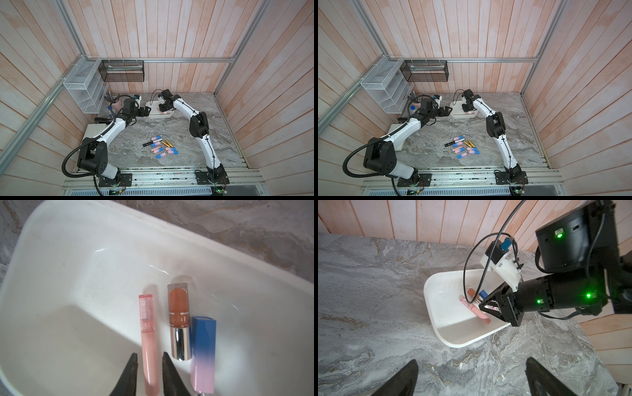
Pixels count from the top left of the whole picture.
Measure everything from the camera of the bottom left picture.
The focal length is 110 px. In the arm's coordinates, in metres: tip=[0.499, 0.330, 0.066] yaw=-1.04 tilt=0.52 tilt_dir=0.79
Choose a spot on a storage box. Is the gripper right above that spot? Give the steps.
Storage box: at (85, 233)
Going straight down, the gripper lands at: (156, 340)
Gap right in the picture ≈ -0.068 m
Gap up in the picture ≈ 0.109 m
Picture right, in the arm's axes = (cos(yaw), sin(yaw)) = (cos(-1.04), sin(-1.04)) = (0.506, -0.862)
Picture up, in the arm's axes = (-sin(yaw), cos(yaw)) = (0.862, 0.506)
Move = gap right × picture right + gap up × picture up = -0.068 × (0.506, -0.862) + 0.109 × (0.862, 0.506) = (0.060, 0.114) m
Goal = tip + move = (0.499, 0.330) + (0.060, 0.114) = (0.559, 0.444) m
Length of the move = √(0.060² + 0.114²) = 0.129 m
Lined up (within 0.02 m)? 0.129 ≥ 0.02, so no
